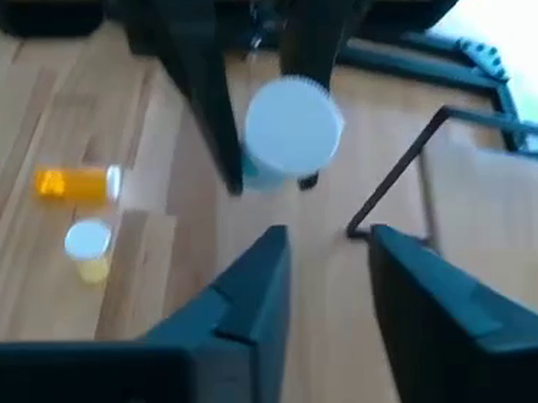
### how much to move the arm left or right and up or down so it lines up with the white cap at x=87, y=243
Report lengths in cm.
14.5 centimetres to the left and 10.0 centimetres down

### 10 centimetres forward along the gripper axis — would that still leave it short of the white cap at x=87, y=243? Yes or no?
yes

